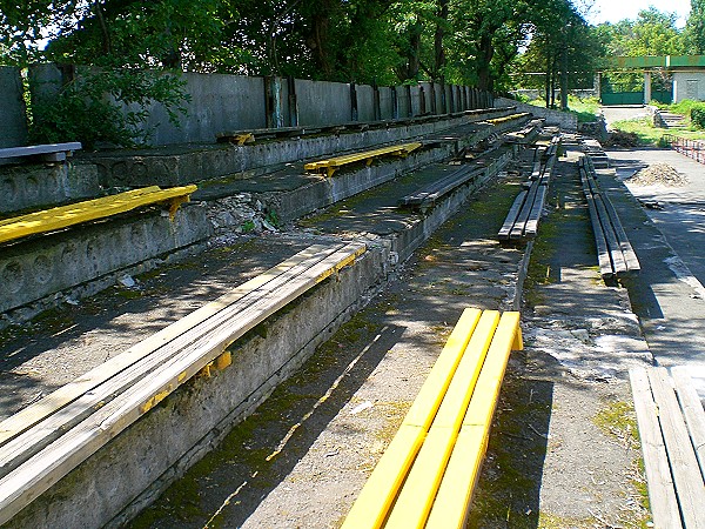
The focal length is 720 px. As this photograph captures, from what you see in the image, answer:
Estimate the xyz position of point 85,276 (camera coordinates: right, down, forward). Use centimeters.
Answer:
(-170, 8, 455)

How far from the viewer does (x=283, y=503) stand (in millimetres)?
2898

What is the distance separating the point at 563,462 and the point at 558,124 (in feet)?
153

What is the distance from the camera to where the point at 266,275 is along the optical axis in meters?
4.41

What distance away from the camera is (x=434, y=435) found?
298 centimetres

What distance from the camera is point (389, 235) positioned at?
22.2 feet

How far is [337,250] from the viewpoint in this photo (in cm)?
526

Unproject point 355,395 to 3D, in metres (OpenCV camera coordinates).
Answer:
(0.02, 0.72, 3.92)

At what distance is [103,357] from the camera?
136 inches

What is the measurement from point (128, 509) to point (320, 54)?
807 inches

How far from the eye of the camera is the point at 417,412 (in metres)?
3.18

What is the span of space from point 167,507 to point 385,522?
0.95 meters

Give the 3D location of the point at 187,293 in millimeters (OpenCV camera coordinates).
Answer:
(-1059, 185, 4594)

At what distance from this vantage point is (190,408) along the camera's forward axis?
3156mm

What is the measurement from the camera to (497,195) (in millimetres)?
12320

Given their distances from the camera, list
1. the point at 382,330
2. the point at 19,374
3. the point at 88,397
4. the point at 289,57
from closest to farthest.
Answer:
the point at 88,397 < the point at 19,374 < the point at 382,330 < the point at 289,57

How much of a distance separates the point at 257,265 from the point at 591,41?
60.5 m

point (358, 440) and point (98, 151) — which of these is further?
point (98, 151)

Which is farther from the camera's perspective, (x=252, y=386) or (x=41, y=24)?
(x=41, y=24)

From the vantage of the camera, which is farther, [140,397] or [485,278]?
[485,278]

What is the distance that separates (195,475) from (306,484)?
0.49 m

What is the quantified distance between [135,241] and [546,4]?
4353 centimetres

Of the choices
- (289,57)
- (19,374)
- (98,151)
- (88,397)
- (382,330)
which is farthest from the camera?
(289,57)
